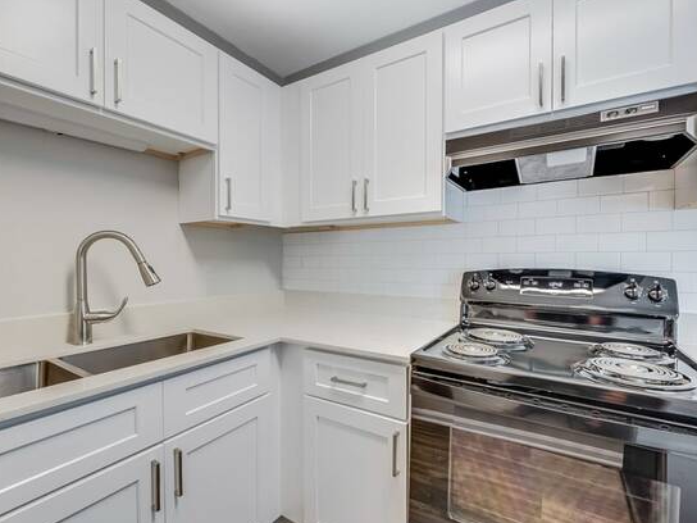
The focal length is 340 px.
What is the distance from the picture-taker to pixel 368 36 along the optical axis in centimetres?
186

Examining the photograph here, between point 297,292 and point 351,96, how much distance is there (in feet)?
4.16

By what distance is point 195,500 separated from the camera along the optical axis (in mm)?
1202

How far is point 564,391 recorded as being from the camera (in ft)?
2.96

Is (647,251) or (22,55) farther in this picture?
(647,251)

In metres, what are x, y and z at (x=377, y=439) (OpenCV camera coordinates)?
(0.11, 0.65, 1.24)

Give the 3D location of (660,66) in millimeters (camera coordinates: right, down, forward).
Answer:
(1005, -628, 1047)

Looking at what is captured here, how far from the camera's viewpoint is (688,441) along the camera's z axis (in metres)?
0.76

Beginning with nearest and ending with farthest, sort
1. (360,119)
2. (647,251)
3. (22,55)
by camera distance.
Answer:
(22,55) → (647,251) → (360,119)

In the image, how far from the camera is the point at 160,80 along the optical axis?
4.67 ft

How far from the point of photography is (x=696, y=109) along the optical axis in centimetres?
100

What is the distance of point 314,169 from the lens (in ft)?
6.05

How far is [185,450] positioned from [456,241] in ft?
4.72

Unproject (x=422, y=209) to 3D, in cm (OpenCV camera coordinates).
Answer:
(33, -23, 150)

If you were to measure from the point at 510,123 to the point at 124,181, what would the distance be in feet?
5.57

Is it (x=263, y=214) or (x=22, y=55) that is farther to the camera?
(x=263, y=214)

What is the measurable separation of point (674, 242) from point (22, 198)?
8.11ft

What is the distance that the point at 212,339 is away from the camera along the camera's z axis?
1.62 m

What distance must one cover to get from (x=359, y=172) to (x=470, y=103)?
1.90 ft

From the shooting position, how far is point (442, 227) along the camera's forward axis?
1.78 m

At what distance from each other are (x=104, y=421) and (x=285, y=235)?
62.6 inches

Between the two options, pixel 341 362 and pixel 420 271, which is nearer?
pixel 341 362

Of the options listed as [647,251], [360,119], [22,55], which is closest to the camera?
[22,55]
